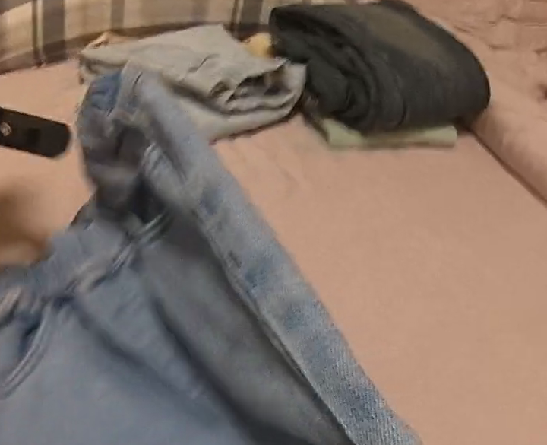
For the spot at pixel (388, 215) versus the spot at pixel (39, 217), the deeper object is the spot at pixel (388, 215).
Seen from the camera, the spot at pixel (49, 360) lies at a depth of 0.238 m.
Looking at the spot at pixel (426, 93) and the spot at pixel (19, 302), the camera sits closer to the spot at pixel (19, 302).
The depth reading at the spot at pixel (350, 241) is 0.373 m.
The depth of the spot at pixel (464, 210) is 0.446 m.
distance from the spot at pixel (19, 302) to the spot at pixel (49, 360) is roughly 0.041 m
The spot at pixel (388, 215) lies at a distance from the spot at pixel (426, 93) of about 0.170 m.
